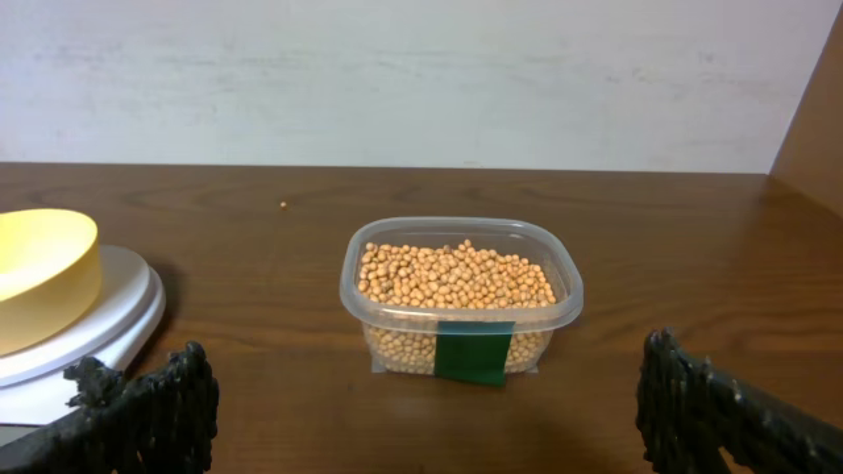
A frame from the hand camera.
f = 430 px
What's the lateral misalignment of the pale yellow bowl near (36,254) relative to the jaws? Report lengths in mm. A rough figure will do.
Answer:
288 millimetres left
Gripper needs to go left or right to reach the white scale near (109,333)?
Answer:
left
What advance is still needed to bring the fingertips level with the pale yellow bowl near (36,254)? Report lengths in mm. A rough figure will do.
Answer:
209 millimetres
In this picture, the green label near (472,342) is left of the gripper or right?
Answer:
right
